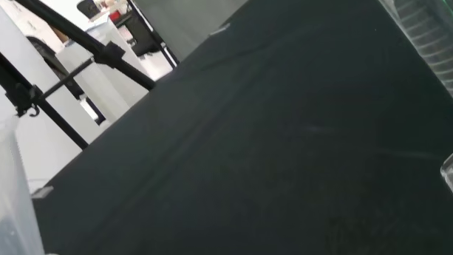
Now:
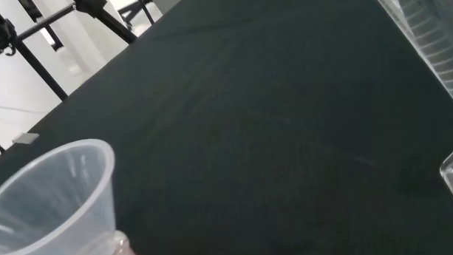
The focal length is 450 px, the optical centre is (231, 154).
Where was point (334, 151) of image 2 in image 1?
[374, 153]
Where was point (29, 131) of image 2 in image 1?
[45, 186]
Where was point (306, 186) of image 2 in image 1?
[341, 198]
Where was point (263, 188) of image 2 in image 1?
[287, 208]
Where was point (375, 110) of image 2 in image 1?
[421, 100]
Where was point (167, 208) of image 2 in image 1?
[174, 245]
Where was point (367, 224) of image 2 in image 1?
[430, 235]
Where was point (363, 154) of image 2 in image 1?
[412, 150]
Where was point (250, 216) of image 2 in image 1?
[271, 244]
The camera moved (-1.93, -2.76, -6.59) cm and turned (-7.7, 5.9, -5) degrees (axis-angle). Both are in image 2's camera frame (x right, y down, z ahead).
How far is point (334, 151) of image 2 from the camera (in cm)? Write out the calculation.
Match in image 1: (374, 153)
Lens distortion: small
Without the rotation = (374, 153) rotated by (7.7, -5.9, 5) degrees = (327, 103)
Shift in y = 103 - 151 = -48 px
Pixels from centre = 103 - 154 = -51 px
Depth = (focal length · move down - pixels from centre · move ahead) / shift = (450 · (-2.76) - (-51) · (-6.59)) / (-48) = (-1242 - 336.09) / (-48) = -1578.09 / (-48) = 32.9 cm
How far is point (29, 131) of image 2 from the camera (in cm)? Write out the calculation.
Match in image 1: (45, 186)
Lens distortion: small
Without the rotation = (45, 186) rotated by (7.7, -5.9, 5) degrees = (-12, 106)
Shift in x = -12 - 29 = -41 px
Pixels from centre = -12 - 231 = -243 px
Depth = (focal length · move right - pixels from centre · move ahead) / shift = (450 · (-1.93) - (-243) · (-6.59)) / (-41) = (-868.5 - 1601.37) / (-41) = -2469.87 / (-41) = 60.2 cm
